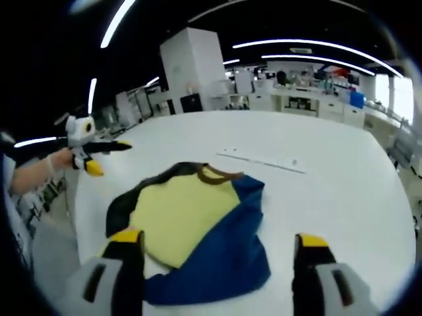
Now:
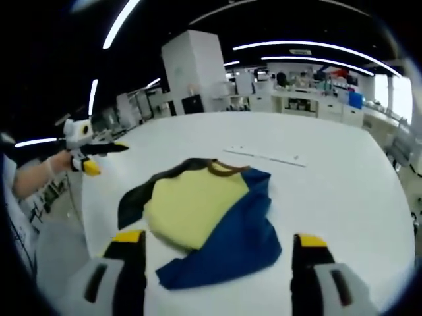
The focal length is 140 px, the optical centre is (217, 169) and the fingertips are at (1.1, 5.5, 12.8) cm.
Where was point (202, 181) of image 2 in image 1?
[190, 188]
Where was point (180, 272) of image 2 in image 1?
[163, 289]
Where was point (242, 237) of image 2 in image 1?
[227, 257]
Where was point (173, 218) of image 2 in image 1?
[154, 232]
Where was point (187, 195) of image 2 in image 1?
[173, 204]
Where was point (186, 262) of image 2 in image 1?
[169, 278]
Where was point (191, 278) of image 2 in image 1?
[173, 295]
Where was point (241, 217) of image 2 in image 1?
[228, 232]
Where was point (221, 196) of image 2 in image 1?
[210, 206]
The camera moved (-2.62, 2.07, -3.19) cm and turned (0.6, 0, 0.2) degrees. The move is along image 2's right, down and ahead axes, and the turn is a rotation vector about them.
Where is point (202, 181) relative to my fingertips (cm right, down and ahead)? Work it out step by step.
In image 1: (190, 188)
Lens distortion: small
Corrected for the turn = (190, 188) rotated by (-0.6, 0, -0.2) degrees = (190, 190)
Shift in x = 190 − 202 = -12 px
Pixels from centre = 190 − 217 = -27 px
Depth = (focal length × move right − pixels from centre × move ahead) ÷ shift = (140 × (-2.62) − (-27) × (-3.19)) ÷ (-12) = (-366.8 − 86.13) ÷ (-12) = -452.93 ÷ (-12) = 37.7 cm
Right of the camera = (x − centre x) × depth ÷ focal length = (202 − 217) × 37.7 ÷ 140 = -4.0 cm
Down from the camera = (y − centre y) × depth ÷ focal length = (181 − 169) × 37.7 ÷ 140 = 3.2 cm
Offset = (right, down, depth) − fingertips = (-4.0, 3.2, 37.7) − (1.1, 5.5, 12.8) = (-5.1, -2.3, 24.9) cm
Between the fingers? no
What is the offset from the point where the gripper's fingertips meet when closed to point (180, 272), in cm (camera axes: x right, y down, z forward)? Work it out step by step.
In image 1: (163, 289)
Lens distortion: too large to triangulate
Depth ≈ 17.2 cm
Right of the camera ≈ -5.7 cm
Down from the camera ≈ 16.5 cm
Offset = (right, down, depth) − fingertips = (-5.7, 16.5, 17.2) − (1.1, 5.5, 12.8) = (-6.8, 11.0, 4.4) cm
Between the fingers? no
